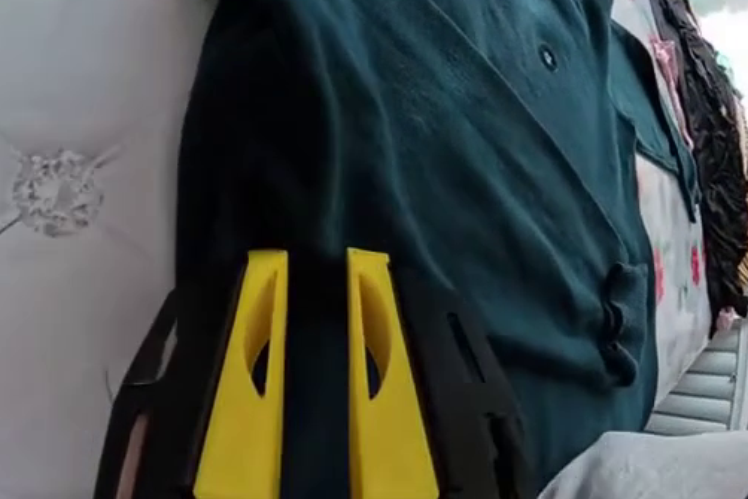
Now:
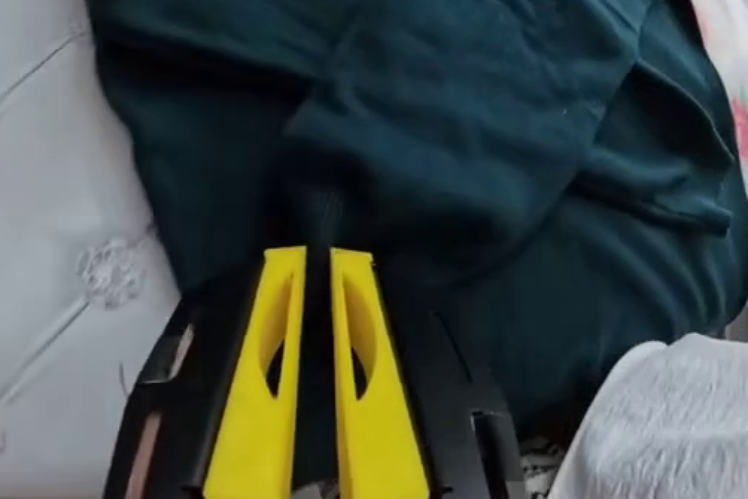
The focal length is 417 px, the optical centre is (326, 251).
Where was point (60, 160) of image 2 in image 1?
[15, 403]
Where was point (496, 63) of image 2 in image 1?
[494, 276]
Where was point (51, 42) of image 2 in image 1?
out of view
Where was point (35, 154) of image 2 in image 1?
out of view
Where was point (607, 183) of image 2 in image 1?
[561, 375]
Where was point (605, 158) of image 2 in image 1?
[563, 352]
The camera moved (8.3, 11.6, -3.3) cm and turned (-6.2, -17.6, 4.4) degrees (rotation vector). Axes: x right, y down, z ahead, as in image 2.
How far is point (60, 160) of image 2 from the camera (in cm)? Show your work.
Match in image 1: (15, 403)
Lens distortion: too large to triangulate
Depth by eye ≈ 22.7 cm
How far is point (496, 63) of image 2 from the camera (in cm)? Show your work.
Match in image 1: (494, 276)
Lens distortion: too large to triangulate
Depth by eye ≈ 28.0 cm
